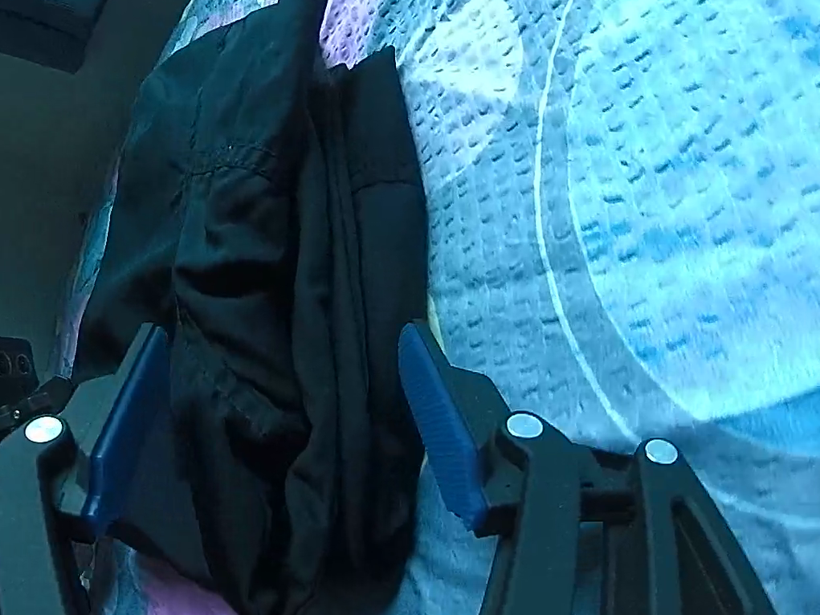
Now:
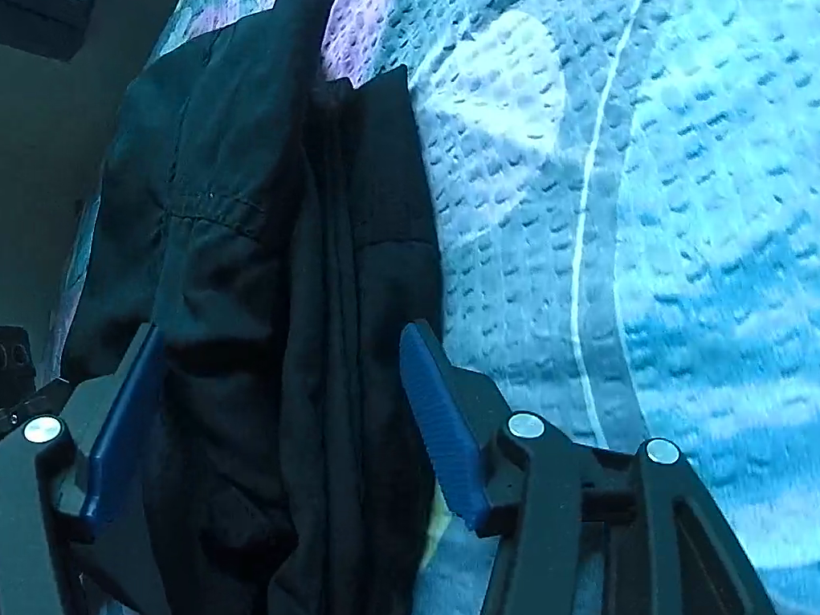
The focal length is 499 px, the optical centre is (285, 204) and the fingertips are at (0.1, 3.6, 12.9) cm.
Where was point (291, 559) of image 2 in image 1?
[305, 450]
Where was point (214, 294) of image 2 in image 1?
[233, 226]
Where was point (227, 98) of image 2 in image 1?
[243, 72]
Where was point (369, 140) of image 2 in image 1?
[362, 107]
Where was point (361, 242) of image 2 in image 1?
[358, 185]
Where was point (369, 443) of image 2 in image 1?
[373, 350]
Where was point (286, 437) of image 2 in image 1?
[298, 339]
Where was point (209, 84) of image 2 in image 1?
[224, 65]
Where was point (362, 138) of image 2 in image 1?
[357, 105]
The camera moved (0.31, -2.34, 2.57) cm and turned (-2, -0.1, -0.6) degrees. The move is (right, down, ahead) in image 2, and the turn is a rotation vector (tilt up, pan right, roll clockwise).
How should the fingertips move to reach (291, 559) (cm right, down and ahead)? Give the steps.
In image 1: (305, 450)
Lens distortion: too large to triangulate
Estimated depth: about 11.0 cm
Right of the camera: about 0.2 cm
Down from the camera: about 9.6 cm
From the fingertips = (right, down, depth) - fingertips = (0.2, 9.6, 11.0) - (0.1, 3.6, 12.9) = (0.1, 6.0, -1.9) cm
Would the fingertips close on that exact spot? no
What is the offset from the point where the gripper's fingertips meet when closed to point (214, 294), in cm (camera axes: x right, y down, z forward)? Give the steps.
In image 1: (233, 226)
Lens distortion: small
With the camera's turn undone = (233, 226) rotated by (2, 0.1, 0.6) degrees = (234, 208)
Disparity in y = 208 - 294 = -86 px
Pixels from centre = 208 - 204 = 4 px
Depth = (focal length * move down - pixels from centre * move ahead) / disparity = (499 * (-2.34) - 4 * 2.57) / (-86) = (-1167.66 - 10.28) / (-86) = -1177.94 / (-86) = 13.7 cm
Right of the camera = (x - centre x) * depth / focal length = (214 - 285) * 13.7 / 499 = -1.9 cm
Down from the camera = (y - centre y) * depth / focal length = (294 - 204) * 13.7 / 499 = 2.5 cm
From the fingertips = (right, down, depth) - fingertips = (-1.9, 2.5, 13.7) - (0.1, 3.6, 12.9) = (-2.0, -1.1, 0.8) cm
Would the fingertips close on that exact spot? maybe
